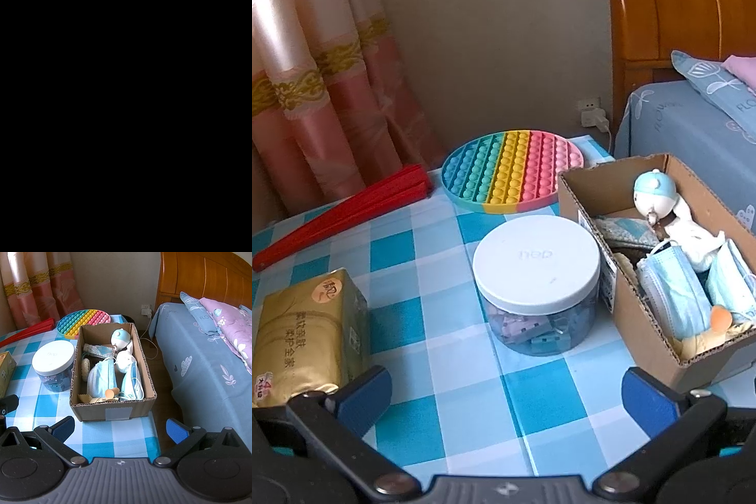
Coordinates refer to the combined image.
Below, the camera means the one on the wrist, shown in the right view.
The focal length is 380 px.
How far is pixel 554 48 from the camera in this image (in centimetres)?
109.5

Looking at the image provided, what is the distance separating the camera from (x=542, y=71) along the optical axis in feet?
3.75

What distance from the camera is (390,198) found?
1.601ft

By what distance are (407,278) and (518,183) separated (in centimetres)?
18.3

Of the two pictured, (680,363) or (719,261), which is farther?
(719,261)

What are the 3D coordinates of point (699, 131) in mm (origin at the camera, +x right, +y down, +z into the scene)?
(459, -294, 791)

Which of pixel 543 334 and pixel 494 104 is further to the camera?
pixel 494 104

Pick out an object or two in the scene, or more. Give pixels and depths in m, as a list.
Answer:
- blue-checked tablecloth [449, 397]: 0.287 m
- white-lidded jar [536, 262]: 0.286 m
- gold tissue pack [305, 336]: 0.274 m
- blue cap [652, 190]: 0.356 m
- red folded fan [342, 218]: 0.476 m
- rainbow pop-it disc [511, 169]: 0.503 m

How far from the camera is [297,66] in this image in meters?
0.44

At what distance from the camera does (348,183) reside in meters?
0.60

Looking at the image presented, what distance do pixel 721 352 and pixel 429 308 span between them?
0.26 meters

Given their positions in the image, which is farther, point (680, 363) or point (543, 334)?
point (543, 334)

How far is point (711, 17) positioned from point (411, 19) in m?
0.92

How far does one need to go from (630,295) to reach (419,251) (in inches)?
9.88

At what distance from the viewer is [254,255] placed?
0.48m

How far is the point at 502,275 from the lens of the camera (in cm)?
28.2

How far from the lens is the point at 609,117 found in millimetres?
1295

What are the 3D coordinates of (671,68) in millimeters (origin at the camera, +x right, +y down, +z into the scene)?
(508, -571, 1000)
